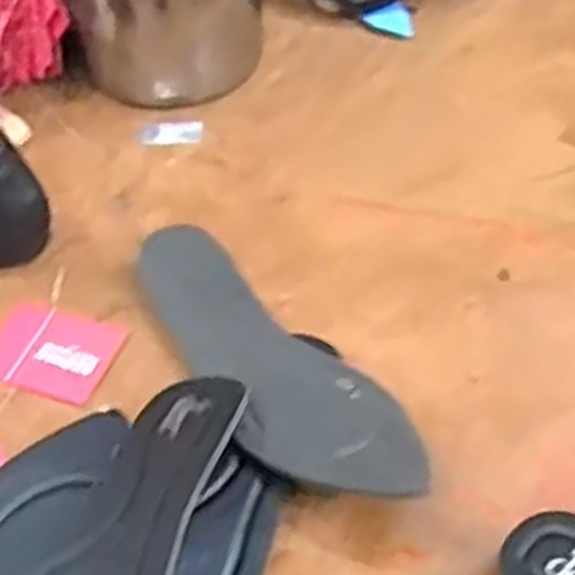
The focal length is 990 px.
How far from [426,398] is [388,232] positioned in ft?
0.414

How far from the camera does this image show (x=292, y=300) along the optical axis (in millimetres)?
580

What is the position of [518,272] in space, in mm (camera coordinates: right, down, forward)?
(138, -8, 591)

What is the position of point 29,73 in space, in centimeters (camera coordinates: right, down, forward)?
(-17.8, -14.6, 70.7)

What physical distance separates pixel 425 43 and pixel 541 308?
27.9 cm

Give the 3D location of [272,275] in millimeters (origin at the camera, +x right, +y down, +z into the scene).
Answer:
(-9, -6, 591)

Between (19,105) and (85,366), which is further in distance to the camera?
(19,105)

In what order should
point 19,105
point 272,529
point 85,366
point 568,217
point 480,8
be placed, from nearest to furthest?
1. point 272,529
2. point 85,366
3. point 568,217
4. point 19,105
5. point 480,8

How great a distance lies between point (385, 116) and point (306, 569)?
13.77 inches

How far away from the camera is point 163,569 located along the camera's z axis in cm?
41.0

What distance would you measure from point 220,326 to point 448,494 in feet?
0.529

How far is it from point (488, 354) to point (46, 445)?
24.5cm

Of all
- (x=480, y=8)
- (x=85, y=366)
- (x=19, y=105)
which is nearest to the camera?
(x=85, y=366)

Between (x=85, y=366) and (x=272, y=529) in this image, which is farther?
(x=85, y=366)

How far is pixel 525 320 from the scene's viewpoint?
22.21 inches

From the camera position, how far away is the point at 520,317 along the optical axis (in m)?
0.567

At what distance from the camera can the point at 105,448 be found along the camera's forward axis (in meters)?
0.490

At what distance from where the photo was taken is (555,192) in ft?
2.147

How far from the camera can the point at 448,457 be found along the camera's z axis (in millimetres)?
512

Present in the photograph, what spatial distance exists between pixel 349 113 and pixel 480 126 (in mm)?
91

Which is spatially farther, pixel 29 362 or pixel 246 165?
pixel 246 165

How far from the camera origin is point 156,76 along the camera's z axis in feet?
2.311

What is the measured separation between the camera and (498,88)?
0.731 m
